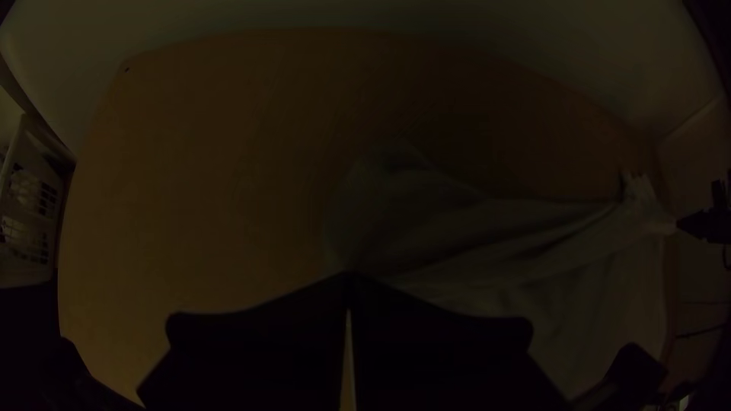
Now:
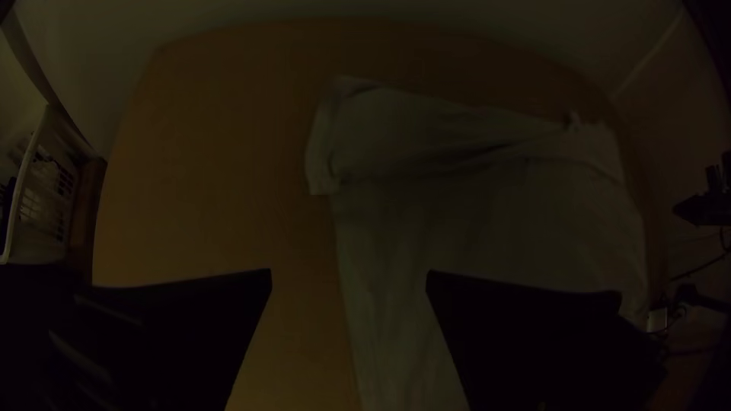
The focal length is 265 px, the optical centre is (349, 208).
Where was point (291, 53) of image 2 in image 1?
[306, 97]
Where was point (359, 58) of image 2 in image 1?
[421, 119]
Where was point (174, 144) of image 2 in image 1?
[126, 264]
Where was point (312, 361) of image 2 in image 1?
out of view
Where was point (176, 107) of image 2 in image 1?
[126, 189]
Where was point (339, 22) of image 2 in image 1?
[387, 38]
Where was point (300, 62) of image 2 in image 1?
[321, 121]
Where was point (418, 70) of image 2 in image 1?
[504, 151]
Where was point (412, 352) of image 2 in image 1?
out of view
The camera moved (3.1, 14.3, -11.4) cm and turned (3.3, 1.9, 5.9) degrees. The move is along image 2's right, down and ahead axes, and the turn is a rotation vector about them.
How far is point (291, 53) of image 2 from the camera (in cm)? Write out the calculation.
Same point in image 1: (306, 97)
Lens distortion: too large to triangulate
Depth by eye ≈ 31.8 cm
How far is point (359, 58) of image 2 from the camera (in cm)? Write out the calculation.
Same point in image 1: (421, 119)
Lens distortion: too large to triangulate
Depth by eye ≈ 32.6 cm
